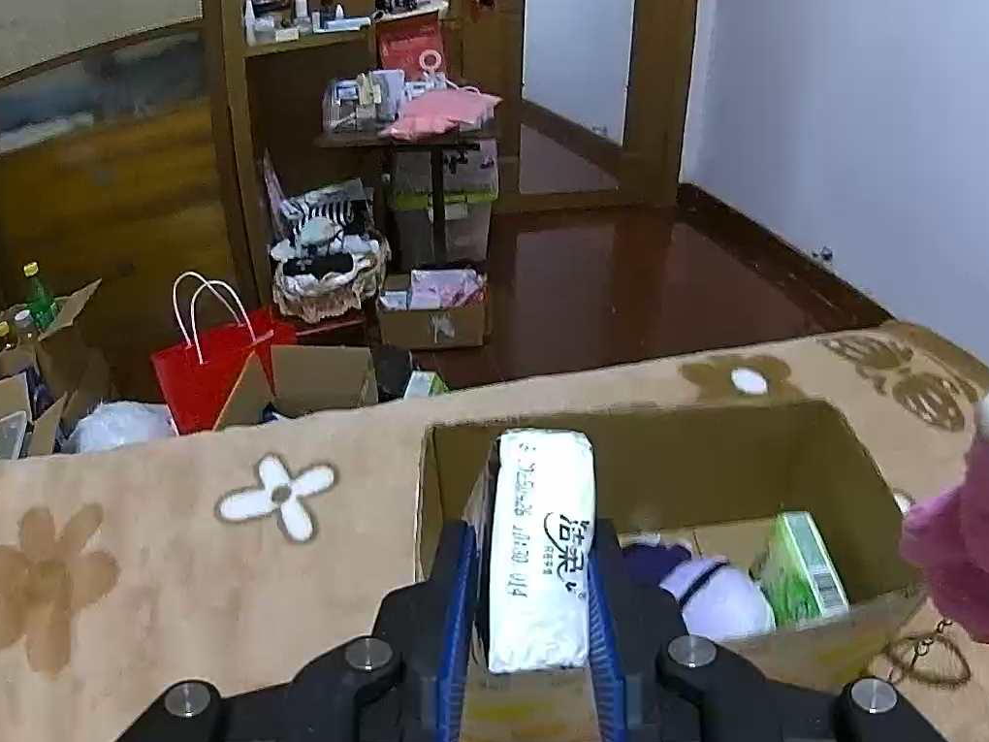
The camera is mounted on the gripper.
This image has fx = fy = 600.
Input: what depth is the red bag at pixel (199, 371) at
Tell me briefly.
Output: About 793 mm from the camera.
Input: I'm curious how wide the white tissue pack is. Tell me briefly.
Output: It measures about 19 mm.
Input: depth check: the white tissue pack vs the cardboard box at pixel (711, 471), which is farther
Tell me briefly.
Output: The cardboard box is further.
